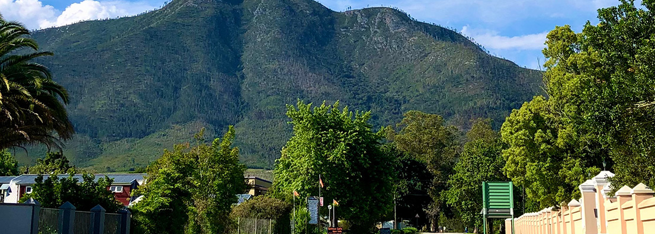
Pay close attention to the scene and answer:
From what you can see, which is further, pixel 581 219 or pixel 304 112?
pixel 304 112

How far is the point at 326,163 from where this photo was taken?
5640cm

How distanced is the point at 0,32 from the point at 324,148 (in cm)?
3579

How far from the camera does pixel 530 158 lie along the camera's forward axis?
35393 millimetres

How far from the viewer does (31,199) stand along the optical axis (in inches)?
841

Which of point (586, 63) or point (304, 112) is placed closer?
point (586, 63)

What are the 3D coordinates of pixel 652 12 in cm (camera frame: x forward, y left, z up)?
(1220, -588, 190)

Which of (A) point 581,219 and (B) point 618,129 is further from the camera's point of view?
(A) point 581,219

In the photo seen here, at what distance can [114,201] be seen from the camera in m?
26.1

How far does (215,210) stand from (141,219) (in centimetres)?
741

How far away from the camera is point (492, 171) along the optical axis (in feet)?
211

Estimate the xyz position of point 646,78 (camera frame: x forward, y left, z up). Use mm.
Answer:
(10915, -5176, 623)

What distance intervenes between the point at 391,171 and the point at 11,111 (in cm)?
4288

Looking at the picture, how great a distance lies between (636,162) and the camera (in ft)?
46.2

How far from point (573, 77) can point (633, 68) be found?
1857 cm

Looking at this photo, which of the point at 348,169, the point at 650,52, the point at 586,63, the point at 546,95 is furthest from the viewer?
the point at 348,169

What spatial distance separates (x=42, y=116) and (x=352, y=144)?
3682 centimetres

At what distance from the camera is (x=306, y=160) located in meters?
56.1

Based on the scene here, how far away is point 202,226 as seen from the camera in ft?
105

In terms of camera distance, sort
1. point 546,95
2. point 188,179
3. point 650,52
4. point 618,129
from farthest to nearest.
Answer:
point 546,95, point 188,179, point 618,129, point 650,52

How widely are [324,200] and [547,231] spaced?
2524 cm

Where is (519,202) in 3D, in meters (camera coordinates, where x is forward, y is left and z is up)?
(65.11, -18.65, -8.37)

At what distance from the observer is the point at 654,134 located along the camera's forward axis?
36.8ft
